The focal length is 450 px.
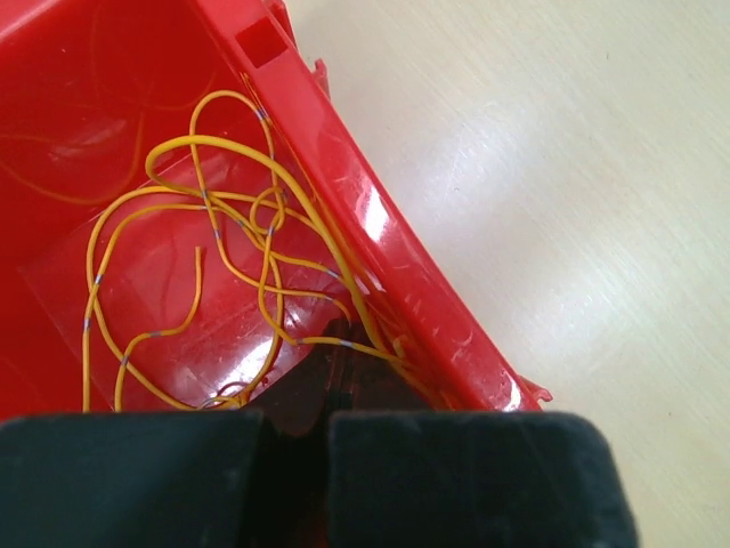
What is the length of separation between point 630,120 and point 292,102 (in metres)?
0.129

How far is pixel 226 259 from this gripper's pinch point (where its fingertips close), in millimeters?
49

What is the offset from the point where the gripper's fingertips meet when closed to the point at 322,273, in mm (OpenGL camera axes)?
(-10, 19, -3)

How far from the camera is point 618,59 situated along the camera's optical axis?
155 millimetres

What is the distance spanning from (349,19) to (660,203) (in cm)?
12.7

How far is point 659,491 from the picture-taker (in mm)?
157

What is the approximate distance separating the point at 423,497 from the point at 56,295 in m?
0.167

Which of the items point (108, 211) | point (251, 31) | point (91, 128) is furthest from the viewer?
point (108, 211)

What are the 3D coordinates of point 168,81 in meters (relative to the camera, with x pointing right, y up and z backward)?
(-0.052, 0.052, -0.116)

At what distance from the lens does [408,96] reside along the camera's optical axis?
0.506ft

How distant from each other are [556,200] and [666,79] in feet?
0.190

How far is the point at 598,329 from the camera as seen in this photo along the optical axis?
15.6 centimetres

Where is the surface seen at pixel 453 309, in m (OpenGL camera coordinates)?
(0.016, -0.006, -0.084)

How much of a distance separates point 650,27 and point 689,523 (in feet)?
0.576

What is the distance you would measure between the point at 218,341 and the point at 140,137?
69mm

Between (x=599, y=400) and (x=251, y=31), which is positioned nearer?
(x=251, y=31)

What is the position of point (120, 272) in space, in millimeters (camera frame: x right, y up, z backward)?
(-86, 3, -154)

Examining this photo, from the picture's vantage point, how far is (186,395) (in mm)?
154

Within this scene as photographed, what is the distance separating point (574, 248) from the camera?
0.155 m

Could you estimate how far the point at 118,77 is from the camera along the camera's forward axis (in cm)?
10.6

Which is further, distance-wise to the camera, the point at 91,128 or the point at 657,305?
the point at 657,305

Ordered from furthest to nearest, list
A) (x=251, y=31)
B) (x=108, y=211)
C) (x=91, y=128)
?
(x=108, y=211)
(x=91, y=128)
(x=251, y=31)

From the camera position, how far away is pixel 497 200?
15.5cm

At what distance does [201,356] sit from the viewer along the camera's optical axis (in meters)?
0.153

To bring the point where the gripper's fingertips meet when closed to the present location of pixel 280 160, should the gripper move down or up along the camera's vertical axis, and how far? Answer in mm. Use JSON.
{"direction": "up", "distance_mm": 56}

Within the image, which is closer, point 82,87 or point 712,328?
point 82,87

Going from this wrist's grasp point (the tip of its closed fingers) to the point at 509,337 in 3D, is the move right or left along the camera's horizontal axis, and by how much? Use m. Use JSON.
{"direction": "right", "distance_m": 0.055}
